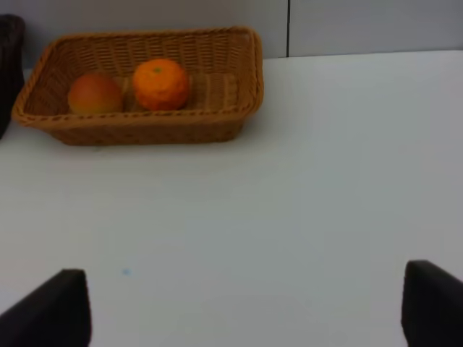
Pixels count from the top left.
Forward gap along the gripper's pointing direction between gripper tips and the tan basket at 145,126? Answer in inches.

15.8 inches more.

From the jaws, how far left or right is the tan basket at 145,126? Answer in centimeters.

For the tan basket at 145,126: 9.3 centimeters left.

